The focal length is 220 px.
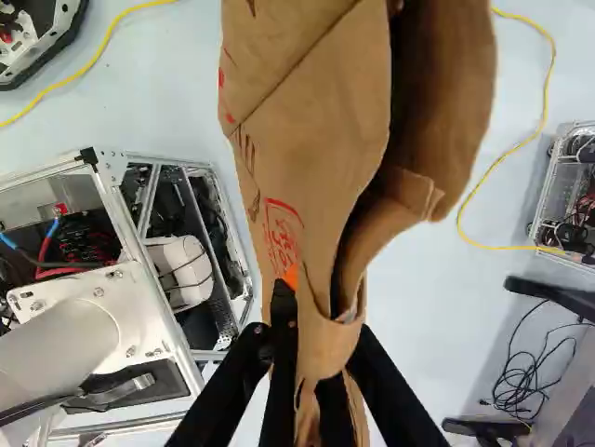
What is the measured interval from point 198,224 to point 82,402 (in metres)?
0.454

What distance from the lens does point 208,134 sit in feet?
2.712

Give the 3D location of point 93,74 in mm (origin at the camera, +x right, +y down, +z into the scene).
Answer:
(-755, -564, 765)

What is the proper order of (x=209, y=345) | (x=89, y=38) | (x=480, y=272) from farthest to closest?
(x=480, y=272), (x=89, y=38), (x=209, y=345)

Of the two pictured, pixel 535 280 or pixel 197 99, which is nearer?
pixel 197 99

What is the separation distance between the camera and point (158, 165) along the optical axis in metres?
0.469

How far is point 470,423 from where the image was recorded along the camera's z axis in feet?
3.977

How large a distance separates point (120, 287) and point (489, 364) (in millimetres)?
1587

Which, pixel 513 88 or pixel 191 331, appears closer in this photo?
pixel 191 331

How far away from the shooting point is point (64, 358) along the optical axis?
0.284 m

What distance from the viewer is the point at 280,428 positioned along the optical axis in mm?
81

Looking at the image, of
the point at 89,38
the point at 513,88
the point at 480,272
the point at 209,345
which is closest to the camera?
the point at 209,345

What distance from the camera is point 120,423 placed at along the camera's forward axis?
466 millimetres

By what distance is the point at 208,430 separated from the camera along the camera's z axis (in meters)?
0.081

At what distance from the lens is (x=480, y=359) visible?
3.685 feet

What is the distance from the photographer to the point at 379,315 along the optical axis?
103.9cm

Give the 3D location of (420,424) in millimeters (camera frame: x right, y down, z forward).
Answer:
(43, 71, 81)

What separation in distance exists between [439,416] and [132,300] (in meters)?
1.607

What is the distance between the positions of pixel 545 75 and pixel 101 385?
1649mm

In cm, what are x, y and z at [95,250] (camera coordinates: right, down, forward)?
(-53.8, 4.6, 56.4)

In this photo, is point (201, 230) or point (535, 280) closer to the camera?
point (201, 230)

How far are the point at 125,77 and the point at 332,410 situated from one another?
1130 mm

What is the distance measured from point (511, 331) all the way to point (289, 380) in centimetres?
149.2
